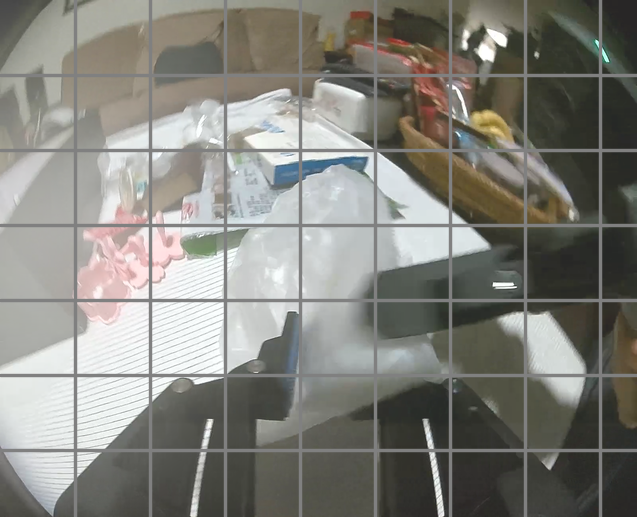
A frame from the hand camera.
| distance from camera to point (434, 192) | 32.4 centimeters. |
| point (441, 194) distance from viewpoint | 30.8 centimeters. |
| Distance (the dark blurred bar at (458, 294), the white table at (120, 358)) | 21.7 centimeters. |
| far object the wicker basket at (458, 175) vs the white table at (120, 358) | The wicker basket. |
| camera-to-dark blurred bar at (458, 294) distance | 5.0 centimeters. |
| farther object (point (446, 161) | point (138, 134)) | Point (138, 134). |
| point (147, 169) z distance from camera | 21.0 centimeters. |
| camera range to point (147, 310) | 16.6 centimeters. |
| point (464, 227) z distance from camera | 28.2 centimeters. |
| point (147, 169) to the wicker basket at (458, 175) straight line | 36.0 centimeters. |
